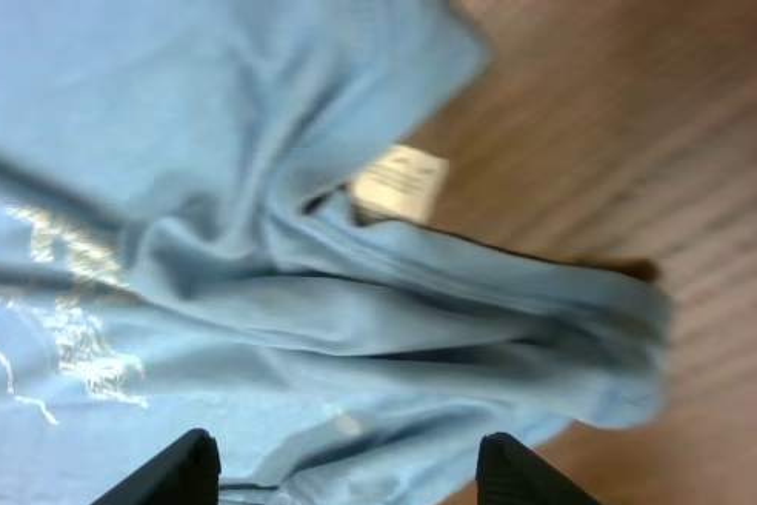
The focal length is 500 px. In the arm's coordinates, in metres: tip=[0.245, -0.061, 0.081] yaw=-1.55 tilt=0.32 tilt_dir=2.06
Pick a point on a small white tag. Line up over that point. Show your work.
Small white tag: pixel (397, 185)
Going straight down, the gripper lands at: (423, 242)
Error right in the image ≈ -0.011 m
Error up in the image ≈ 0.018 m
Image right, in the arm's axes = (cos(yaw), sin(yaw)) = (cos(-1.55), sin(-1.55)) = (0.021, -1.000)
Image up, in the arm's axes = (-sin(yaw), cos(yaw)) = (1.000, 0.021)
Move = error right × image right + error up × image up = -0.011 × (0.021, -1.000) + 0.018 × (1.000, 0.021) = (0.018, 0.011) m
New position = tip + move = (0.245, -0.061) + (0.018, 0.011) = (0.263, -0.050) m
Distance to move = √(0.018² + 0.011²) = 0.021 m
Already lined up (within 0.02 m)? 0.021 ≥ 0.02, so no
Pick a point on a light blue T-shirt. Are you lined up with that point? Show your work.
Light blue T-shirt: pixel (130, 285)
Going straight down, the gripper lands at: (423, 242)
Error right in the image ≈ -0.124 m
Error up in the image ≈ -0.039 m
Image right, in the arm's axes = (cos(yaw), sin(yaw)) = (cos(-1.55), sin(-1.55)) = (0.021, -1.000)
Image up, in the arm's axes = (-sin(yaw), cos(yaw)) = (1.000, 0.021)
Move = error right × image right + error up × image up = -0.124 × (0.021, -1.000) + (-0.039) × (1.000, 0.021) = (-0.042, 0.123) m
New position = tip + move = (0.245, -0.061) + (-0.042, 0.123) = (0.203, 0.062) m
Distance to move = √((-0.042)² + 0.123²) = 0.130 m
Lined up (within 0.02 m)? 0.130 ≥ 0.02, so no
